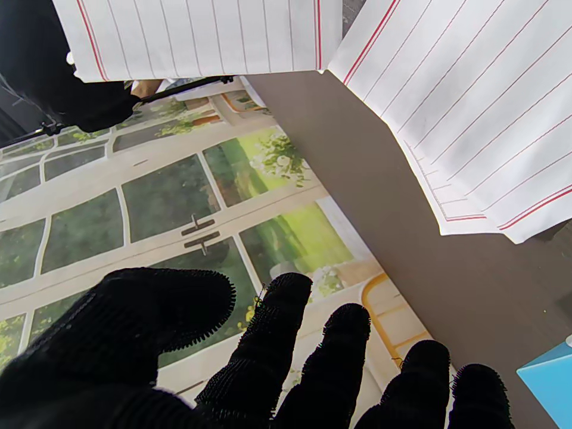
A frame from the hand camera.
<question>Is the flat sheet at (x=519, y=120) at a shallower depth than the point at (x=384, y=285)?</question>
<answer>Yep</answer>
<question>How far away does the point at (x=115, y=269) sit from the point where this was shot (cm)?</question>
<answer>The depth is 61.6 cm.</answer>
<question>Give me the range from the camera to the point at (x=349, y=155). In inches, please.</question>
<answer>Estimated at 19.5 in.</answer>
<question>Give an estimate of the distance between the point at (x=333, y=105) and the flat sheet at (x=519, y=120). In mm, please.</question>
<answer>About 302 mm, straight-line.</answer>
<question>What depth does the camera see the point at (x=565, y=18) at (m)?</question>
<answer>It's roughly 0.152 m from the lens.</answer>
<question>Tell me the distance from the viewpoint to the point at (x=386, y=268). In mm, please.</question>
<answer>549 mm or so.</answer>
